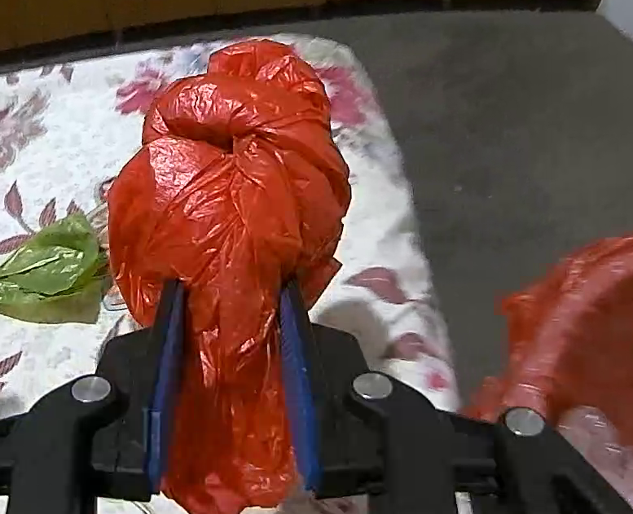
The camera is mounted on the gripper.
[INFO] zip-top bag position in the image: no zip-top bag in view
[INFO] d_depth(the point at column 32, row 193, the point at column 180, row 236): 19.7cm
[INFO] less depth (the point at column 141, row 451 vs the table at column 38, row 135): the point at column 141, row 451
